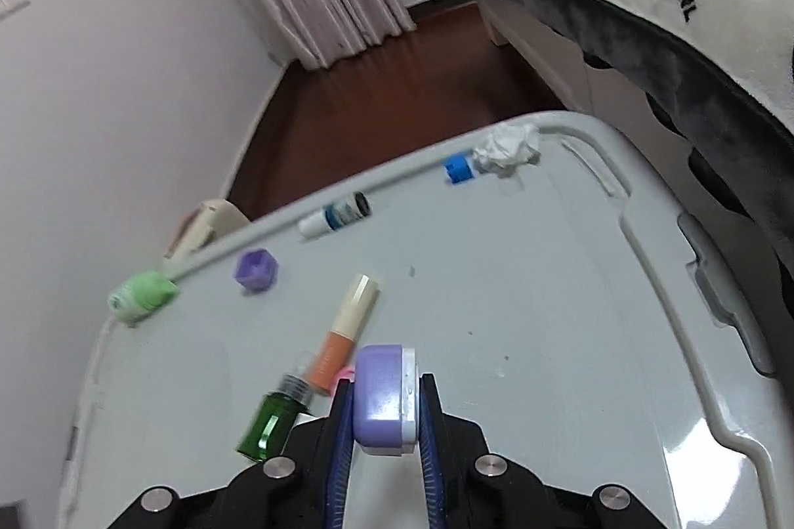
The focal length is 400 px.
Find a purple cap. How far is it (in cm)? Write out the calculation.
Pixel: (257, 268)
Endpoints: (250, 290), (264, 249)
Size in pixels = sqrt((264 - 250)^2 + (290 - 249)^2) = 43 px
Real size ≈ 3.8 cm
Distance = focal length * real size / size in pixels = 400 * 3.8 / 43 = 35.3 cm
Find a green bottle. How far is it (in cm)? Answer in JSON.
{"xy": [264, 438], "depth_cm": 23.9}
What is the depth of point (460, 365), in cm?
23.2
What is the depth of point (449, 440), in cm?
8.7
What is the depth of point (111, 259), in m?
0.72
